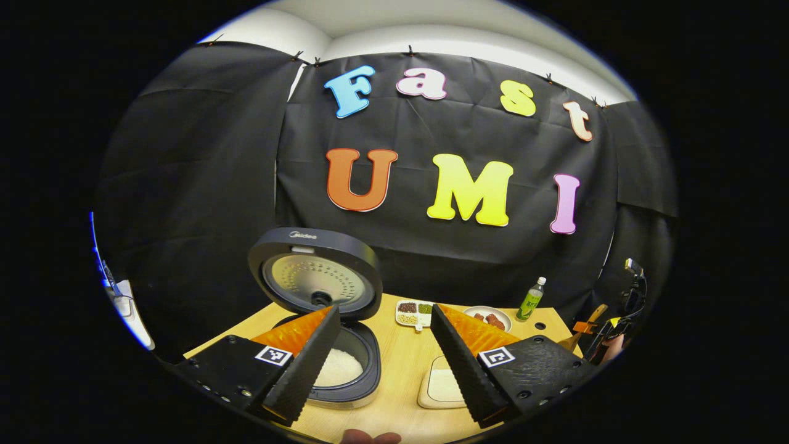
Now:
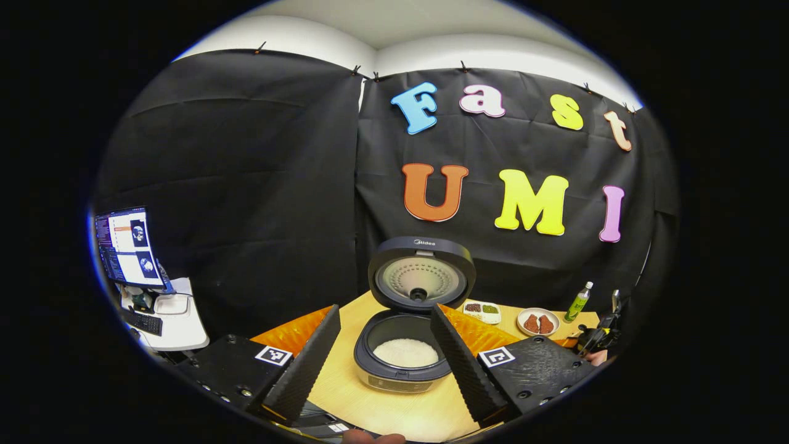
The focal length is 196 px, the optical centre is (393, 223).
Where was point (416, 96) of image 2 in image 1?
[352, 79]
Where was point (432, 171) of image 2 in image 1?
[358, 156]
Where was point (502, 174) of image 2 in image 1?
[436, 159]
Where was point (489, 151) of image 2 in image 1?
[424, 135]
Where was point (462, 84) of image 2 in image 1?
[404, 67]
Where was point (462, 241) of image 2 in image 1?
[390, 233]
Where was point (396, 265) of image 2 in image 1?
[281, 264]
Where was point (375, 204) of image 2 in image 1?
[296, 194]
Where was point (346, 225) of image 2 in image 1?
[267, 218]
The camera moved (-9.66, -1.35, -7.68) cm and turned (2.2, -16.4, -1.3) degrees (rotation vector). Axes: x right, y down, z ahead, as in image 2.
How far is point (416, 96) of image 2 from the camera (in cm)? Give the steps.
Same point in image 1: (352, 79)
Lens distortion: too large to triangulate
Depth by eye ≈ 84.0 cm
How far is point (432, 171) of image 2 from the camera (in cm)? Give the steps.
Same point in image 1: (358, 156)
Lens distortion: too large to triangulate
Depth by eye ≈ 87.1 cm
